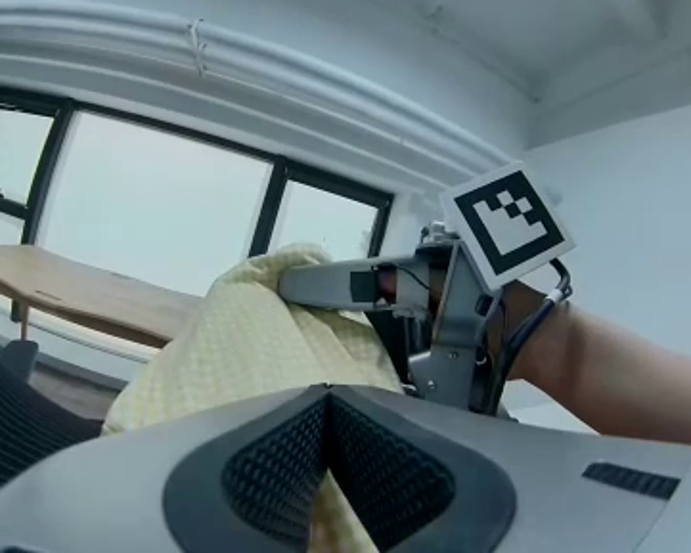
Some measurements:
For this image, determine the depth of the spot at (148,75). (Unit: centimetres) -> 139.3 cm
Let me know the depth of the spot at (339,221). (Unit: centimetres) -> 231.4 cm
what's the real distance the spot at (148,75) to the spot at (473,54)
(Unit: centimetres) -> 269.7 cm
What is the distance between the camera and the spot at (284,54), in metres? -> 1.164 m
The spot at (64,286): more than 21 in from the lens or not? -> yep
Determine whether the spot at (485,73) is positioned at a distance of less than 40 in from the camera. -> nope
